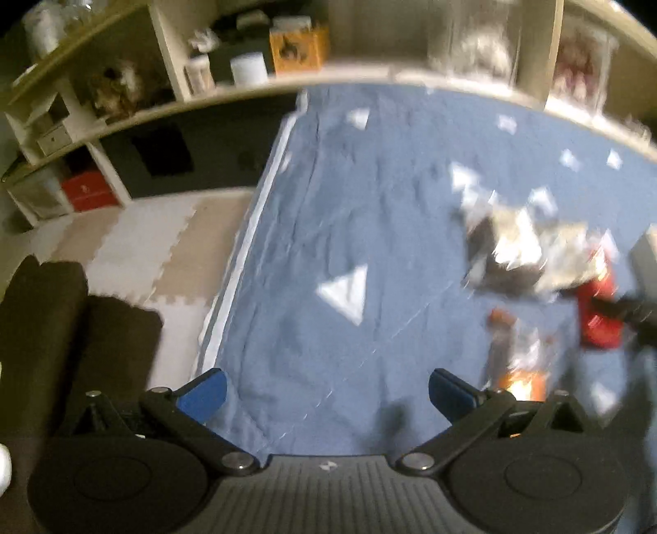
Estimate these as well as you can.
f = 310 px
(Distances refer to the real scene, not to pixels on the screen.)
Operator: distance from pixel (481, 164) to pixel (102, 422)?
Robot: 39.0 centimetres
Operator: how far is pixel (350, 139) from pixel (379, 87) in real life
Robot: 18.6 centimetres
Operator: Distance of pixel (157, 381) from camera < 36 centimetres?
Robot: No
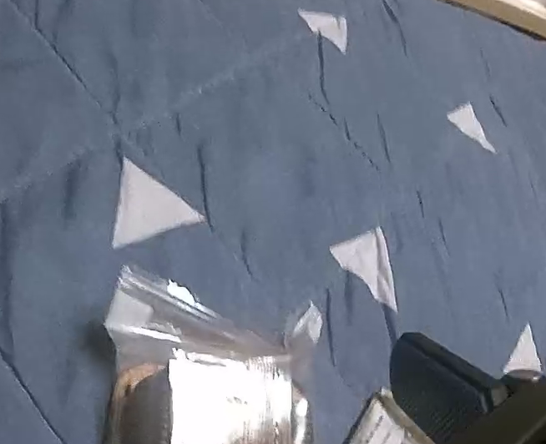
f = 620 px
Operator: distance from pixel (256, 414) to pixel (358, 184)?
Robot: 15.2 centimetres
Operator: how far is pixel (139, 339) from pixel (351, 390) in real life
Robot: 9.7 centimetres
Operator: Distance of pixel (256, 414) from camera < 30 centimetres?
Robot: Yes
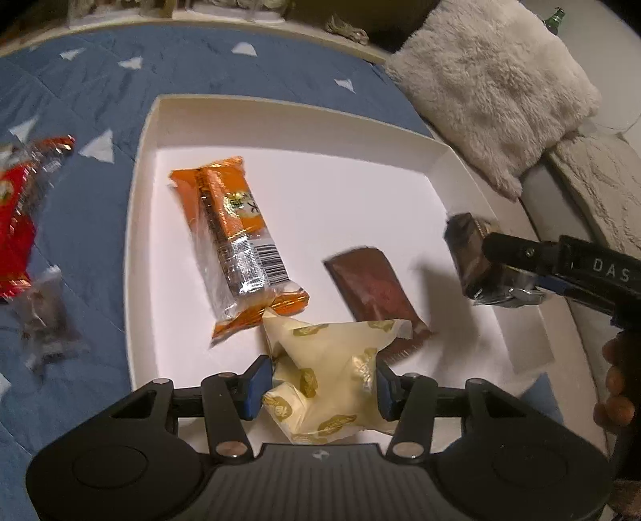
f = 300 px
Operator: distance from pixel (565, 208) to pixel (501, 283)?
Robot: 50.9 centimetres
Operator: how far is pixel (97, 191) from pixel (401, 133) in real life
Robot: 29.7 centimetres
Operator: Distance of pixel (97, 191) from camera < 40 centimetres?
Robot: Yes
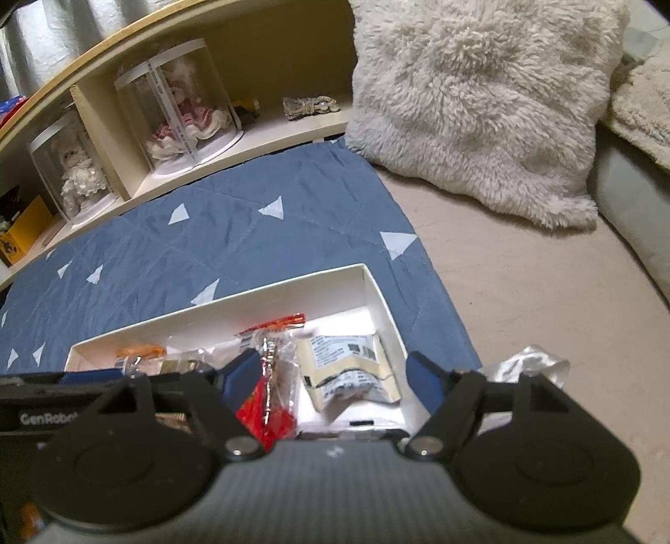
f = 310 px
Operator: distance from pixel (394, 49) to pixel (407, 191)?
Robot: 18.6 centimetres
Operator: how far is pixel (194, 91) from pixel (464, 462) in real life
Robot: 59.9 centimetres
Operator: Distance of pixel (245, 186) from camera < 30 centimetres?
Robot: No
